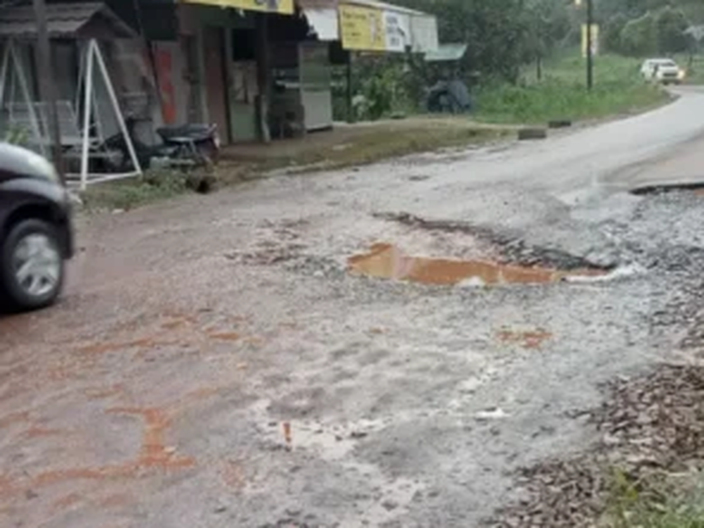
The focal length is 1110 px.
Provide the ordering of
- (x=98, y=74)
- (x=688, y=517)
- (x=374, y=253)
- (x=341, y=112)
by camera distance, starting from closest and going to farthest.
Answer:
(x=688, y=517) → (x=374, y=253) → (x=98, y=74) → (x=341, y=112)

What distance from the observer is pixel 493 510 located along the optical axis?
4.11 meters

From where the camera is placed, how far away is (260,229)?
11.1 m

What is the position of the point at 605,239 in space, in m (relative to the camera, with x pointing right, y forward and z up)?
(2.26, 9.80, 0.22)

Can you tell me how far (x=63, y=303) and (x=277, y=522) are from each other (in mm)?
4123

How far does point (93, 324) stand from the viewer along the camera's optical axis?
23.5 ft

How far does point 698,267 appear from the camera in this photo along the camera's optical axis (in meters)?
8.39

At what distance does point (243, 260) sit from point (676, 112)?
915 inches

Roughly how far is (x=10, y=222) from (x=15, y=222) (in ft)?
0.13

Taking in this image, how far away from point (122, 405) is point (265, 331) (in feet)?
5.04

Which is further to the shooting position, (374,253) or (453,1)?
(453,1)

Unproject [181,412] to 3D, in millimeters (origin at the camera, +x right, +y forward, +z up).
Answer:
(-816, 5393, -721)

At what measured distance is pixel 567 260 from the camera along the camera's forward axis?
8959 millimetres

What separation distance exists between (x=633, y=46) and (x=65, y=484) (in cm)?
7611

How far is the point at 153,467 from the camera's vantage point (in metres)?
4.70

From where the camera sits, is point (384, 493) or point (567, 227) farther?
point (567, 227)

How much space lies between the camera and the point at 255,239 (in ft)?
34.4

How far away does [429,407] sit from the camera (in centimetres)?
535

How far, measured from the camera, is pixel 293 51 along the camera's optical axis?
24123mm

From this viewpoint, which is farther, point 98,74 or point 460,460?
point 98,74

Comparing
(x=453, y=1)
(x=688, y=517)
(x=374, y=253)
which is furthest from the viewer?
(x=453, y=1)

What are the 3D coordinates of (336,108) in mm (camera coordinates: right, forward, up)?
(-371, 30243, 4105)

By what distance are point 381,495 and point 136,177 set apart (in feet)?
37.8
